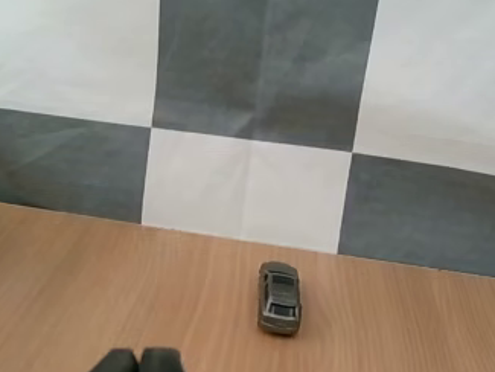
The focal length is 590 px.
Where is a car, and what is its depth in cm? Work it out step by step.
Location: (277, 311)
Endpoints: (259, 298), (299, 298)
Size in the image = 299 − 259 = 40 px
Physical size ≈ 2.5 cm
Distance = focal length × physical size / size in the image = 590 × 2.5 / 40 = 36.9 cm
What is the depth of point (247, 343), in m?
0.358
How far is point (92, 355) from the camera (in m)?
0.337
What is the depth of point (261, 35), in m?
0.431
